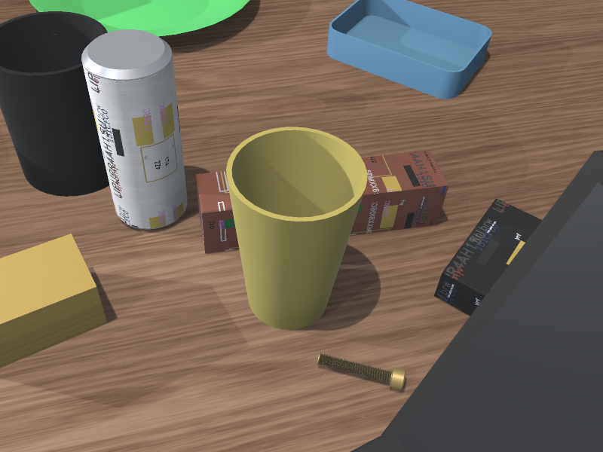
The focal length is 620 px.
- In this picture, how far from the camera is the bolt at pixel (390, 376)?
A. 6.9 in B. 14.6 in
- B
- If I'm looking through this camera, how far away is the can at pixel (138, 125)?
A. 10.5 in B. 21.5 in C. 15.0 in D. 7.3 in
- C
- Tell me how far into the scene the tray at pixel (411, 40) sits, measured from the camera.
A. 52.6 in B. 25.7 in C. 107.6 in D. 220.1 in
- B
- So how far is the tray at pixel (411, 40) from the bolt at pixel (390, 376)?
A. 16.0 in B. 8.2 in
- A
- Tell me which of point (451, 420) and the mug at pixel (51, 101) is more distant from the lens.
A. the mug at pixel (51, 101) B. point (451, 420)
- A
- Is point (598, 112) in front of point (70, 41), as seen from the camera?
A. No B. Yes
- A
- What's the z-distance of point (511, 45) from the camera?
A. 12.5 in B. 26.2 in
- B
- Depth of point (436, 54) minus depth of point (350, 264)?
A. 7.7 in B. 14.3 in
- A
